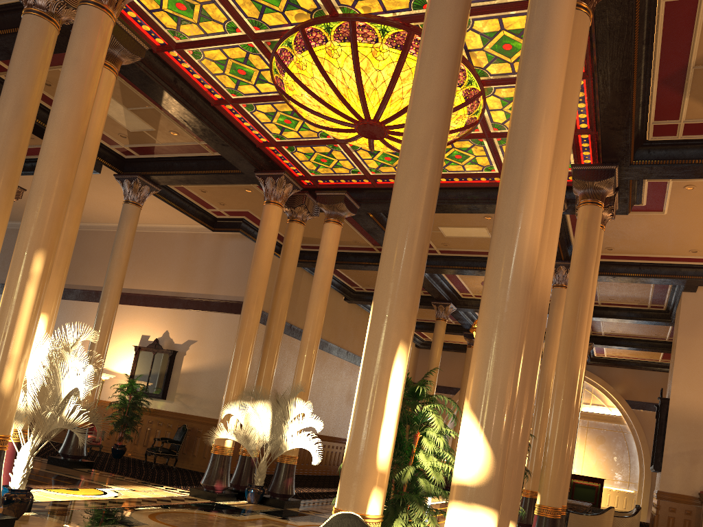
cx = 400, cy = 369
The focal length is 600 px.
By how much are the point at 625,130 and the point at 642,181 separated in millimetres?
2071

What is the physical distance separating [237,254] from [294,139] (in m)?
5.93

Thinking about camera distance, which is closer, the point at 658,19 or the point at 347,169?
the point at 658,19

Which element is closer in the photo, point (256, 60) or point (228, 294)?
point (256, 60)

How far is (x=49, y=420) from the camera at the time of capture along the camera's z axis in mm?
6145

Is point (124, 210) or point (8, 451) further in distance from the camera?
point (124, 210)

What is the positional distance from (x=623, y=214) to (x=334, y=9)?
5917 mm

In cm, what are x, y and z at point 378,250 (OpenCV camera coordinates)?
(-55, -306, 1524)

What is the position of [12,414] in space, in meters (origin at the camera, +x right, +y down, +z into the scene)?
(-3.73, 0.44, 5.78)

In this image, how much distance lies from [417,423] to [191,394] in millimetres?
11600

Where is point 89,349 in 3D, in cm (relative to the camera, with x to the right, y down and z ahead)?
(-608, -40, 1173)

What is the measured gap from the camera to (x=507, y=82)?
7.58 metres

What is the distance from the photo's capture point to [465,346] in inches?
1032

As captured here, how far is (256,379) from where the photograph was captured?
11262 mm

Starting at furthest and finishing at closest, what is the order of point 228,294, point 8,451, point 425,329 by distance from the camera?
point 425,329, point 228,294, point 8,451

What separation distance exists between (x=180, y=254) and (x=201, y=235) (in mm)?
778

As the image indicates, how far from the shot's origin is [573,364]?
849 cm

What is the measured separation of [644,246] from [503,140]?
4835 millimetres

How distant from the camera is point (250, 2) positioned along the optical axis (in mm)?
6935

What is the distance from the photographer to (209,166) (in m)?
11.4

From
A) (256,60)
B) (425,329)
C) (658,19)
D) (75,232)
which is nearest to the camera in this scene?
(658,19)

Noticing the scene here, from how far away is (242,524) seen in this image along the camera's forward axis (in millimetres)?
8270

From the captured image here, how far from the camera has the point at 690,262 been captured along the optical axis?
12.7 metres
